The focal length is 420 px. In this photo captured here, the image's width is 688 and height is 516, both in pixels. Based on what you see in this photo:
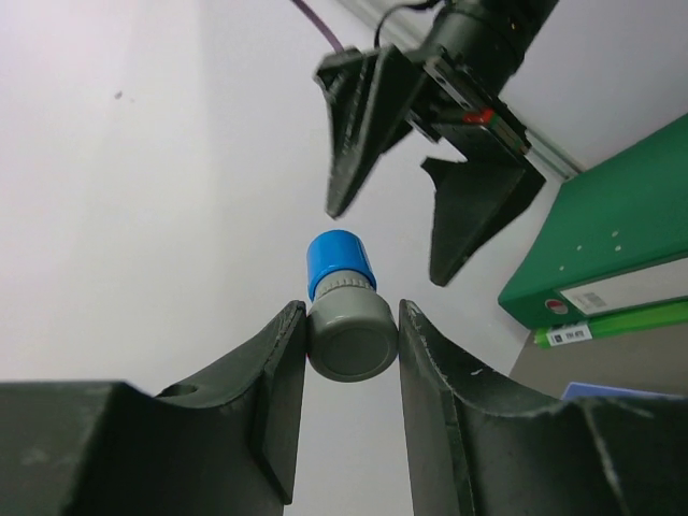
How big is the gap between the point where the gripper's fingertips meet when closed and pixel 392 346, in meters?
0.019

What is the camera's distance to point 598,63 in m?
0.584

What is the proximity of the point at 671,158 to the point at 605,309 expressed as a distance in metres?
0.204

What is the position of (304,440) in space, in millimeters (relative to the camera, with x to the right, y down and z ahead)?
(-59, 240, 552)

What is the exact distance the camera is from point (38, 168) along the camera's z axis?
20.90 inches

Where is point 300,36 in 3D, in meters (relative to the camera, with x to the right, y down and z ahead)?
(-0.079, -0.361, 0.676)

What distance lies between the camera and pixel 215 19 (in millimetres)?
642

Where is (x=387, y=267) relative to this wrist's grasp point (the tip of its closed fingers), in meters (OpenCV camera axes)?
(0.056, -0.006, 0.482)

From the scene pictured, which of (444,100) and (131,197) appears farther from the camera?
(131,197)

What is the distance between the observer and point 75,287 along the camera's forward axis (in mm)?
516

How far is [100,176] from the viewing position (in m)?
0.550

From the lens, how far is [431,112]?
255 mm

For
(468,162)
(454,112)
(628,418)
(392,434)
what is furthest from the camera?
(392,434)

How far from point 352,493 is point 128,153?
54.8 centimetres

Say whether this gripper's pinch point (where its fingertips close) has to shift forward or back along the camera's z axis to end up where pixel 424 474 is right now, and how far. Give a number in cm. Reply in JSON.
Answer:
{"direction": "back", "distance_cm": 6.0}

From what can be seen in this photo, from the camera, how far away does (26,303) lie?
49.7cm

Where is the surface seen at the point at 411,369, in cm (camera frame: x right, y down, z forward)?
(1.6, 2.9, 10.9)

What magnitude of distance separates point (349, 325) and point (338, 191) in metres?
0.087

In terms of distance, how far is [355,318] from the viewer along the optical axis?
134mm

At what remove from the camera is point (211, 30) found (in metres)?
0.637

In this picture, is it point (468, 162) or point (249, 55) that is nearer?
point (468, 162)

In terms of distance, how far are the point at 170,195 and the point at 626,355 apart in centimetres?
60.3

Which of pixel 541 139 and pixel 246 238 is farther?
pixel 541 139

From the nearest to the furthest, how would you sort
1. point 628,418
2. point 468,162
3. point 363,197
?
point 628,418 < point 468,162 < point 363,197

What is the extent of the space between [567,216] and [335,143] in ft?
1.766

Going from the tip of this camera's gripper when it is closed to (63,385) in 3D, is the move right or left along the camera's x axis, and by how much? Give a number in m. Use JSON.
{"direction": "left", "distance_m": 0.025}

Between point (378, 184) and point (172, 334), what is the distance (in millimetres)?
365
